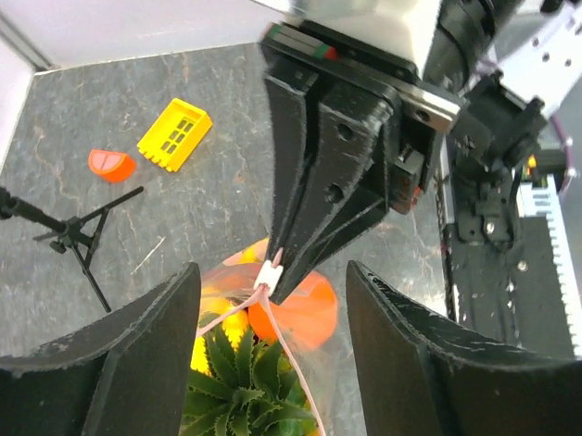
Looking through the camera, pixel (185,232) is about 55.9 centimeters away.
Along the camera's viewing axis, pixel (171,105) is 61.0 centimeters out.
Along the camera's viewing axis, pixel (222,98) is 63.8 centimeters out.
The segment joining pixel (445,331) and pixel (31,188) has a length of 72.8 centimeters.
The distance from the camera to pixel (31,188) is 64.1 centimeters.
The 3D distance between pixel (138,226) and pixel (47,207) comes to 17.3 centimeters.
